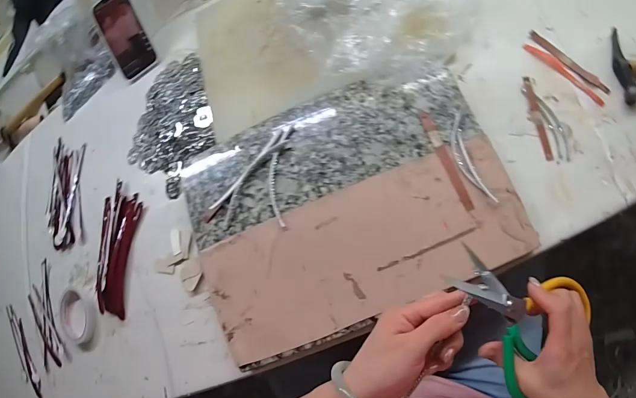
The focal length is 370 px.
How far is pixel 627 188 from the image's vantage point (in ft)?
1.194

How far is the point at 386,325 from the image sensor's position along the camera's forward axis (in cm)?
29.0

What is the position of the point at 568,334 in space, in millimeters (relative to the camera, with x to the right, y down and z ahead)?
(207, 117, 249)

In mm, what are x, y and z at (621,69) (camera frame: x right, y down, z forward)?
(429, -205, 387)

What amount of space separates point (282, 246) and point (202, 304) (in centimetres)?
14.6

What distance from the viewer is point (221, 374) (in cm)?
42.3

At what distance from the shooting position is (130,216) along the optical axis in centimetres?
51.6

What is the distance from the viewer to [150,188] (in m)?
0.518

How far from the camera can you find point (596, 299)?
2.920ft

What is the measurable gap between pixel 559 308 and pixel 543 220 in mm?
162

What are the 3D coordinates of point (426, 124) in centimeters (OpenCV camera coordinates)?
(12.6, -8.9, 42.1)

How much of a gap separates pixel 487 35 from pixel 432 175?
0.244 m

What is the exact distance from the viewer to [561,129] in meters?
0.406

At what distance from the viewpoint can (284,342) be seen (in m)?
0.396

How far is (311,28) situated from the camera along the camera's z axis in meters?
0.483
